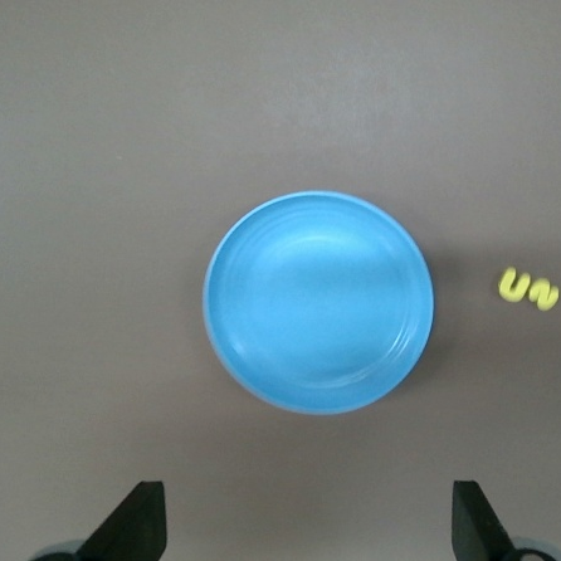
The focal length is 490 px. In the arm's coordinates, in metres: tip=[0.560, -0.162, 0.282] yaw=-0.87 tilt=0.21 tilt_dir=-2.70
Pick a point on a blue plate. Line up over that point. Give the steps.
Blue plate: at (318, 286)
Where the gripper would land: (345, 287)
Error right in the image ≈ -0.024 m
Error up in the image ≈ 0.002 m
Image right, in the arm's axes = (cos(yaw), sin(yaw)) = (cos(-0.87), sin(-0.87)) = (0.645, -0.764)
Image up, in the arm's axes = (-sin(yaw), cos(yaw)) = (0.764, 0.645)
Move = error right · image right + error up · image up = -0.024 · (0.645, -0.764) + 0.002 · (0.764, 0.645) = (-0.014, 0.020) m
Goal = tip + move = (0.560, -0.162) + (-0.014, 0.020) = (0.546, -0.142) m
Distance to move = √((-0.014)² + 0.020²) = 0.024 m
Lined up before moving (within 0.02 m)? 0.024 ≥ 0.02, so no
